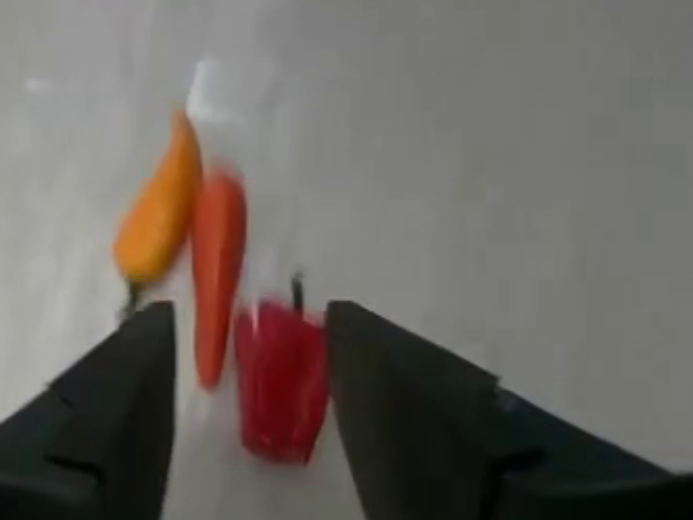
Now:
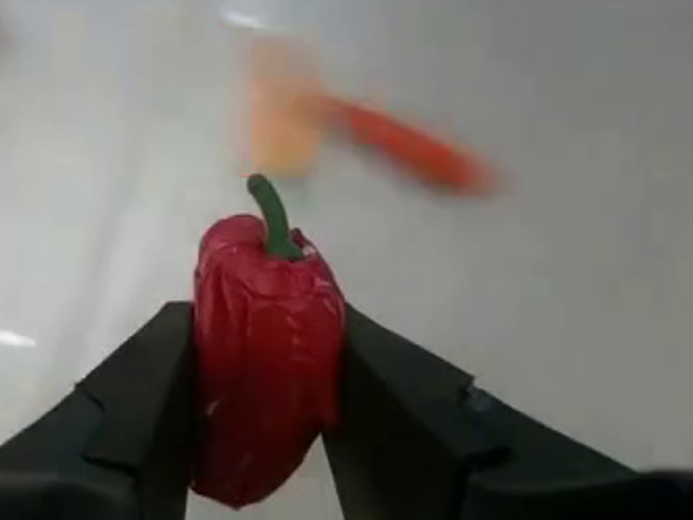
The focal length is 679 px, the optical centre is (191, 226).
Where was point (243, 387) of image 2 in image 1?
moved
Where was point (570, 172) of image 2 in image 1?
[471, 261]
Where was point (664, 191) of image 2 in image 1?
[587, 273]
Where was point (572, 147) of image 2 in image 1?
[470, 230]
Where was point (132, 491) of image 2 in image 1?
on the gripper
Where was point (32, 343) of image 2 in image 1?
out of view
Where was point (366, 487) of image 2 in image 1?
on the gripper
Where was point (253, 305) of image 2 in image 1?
moved
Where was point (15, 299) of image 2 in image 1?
out of view
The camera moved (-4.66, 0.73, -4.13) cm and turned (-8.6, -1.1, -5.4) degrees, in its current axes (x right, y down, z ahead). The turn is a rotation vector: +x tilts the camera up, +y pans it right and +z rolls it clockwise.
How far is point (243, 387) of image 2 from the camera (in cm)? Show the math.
Same point in image 1: it moved, so can't triangulate
Depth ≈ 8.8 cm
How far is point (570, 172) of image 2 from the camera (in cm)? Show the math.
Same point in image 1: (471, 261)
Lens distortion: small
Without the rotation = (471, 261) rotated by (8.6, 1.1, 5.4) degrees = (487, 186)
Disparity in x = 487 - 570 = -83 px
Pixels from centre = 487 - 191 = 296 px
Depth = (focal length × move right - pixels from centre × move ahead) / disparity = (679 × (-4.66) - 296 × (-4.13)) / (-83) = (-3164.14 - (-1222.48)) / (-83) = -1941.66 / (-83) = 23.4 cm
